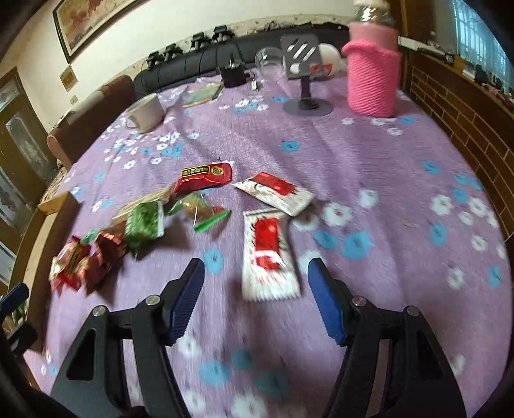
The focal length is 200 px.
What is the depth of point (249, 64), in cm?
105.3
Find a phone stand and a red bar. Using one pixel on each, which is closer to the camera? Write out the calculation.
Phone stand: pixel (305, 80), depth: about 24.7 cm
Red bar: pixel (206, 175), depth: about 19.7 cm
Comparison: 19.7 < 24.7
Answer: red bar
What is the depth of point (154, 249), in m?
0.171
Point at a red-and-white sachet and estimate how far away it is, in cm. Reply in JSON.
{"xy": [268, 254], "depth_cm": 13.6}
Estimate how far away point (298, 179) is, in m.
0.182
